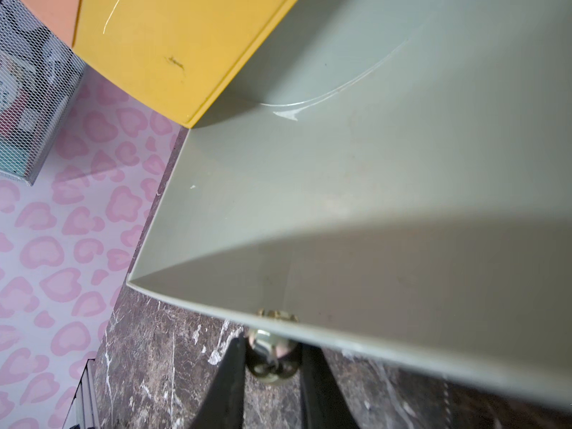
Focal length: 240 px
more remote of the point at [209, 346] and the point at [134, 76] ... point at [209, 346]
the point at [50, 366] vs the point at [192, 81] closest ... point at [192, 81]
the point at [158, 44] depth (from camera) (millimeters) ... 135
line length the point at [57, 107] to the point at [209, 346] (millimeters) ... 516
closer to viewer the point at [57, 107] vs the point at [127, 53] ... point at [127, 53]
